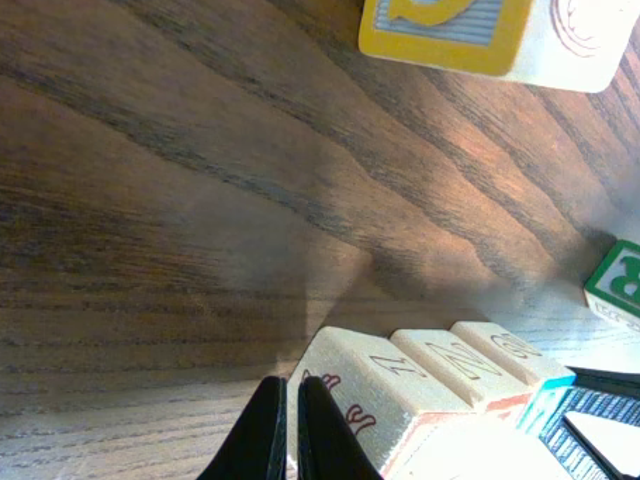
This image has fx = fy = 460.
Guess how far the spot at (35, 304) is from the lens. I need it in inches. Roughly 2.5 in from the viewpoint.
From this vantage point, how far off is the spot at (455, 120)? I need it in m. Looks like 0.105 m.
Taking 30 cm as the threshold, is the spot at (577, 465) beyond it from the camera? nope
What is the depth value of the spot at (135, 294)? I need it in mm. It's about 73 mm away.
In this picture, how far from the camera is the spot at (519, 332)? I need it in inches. 7.5 in or so.
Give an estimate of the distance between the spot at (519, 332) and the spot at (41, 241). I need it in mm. Roughly 181 mm in a straight line.
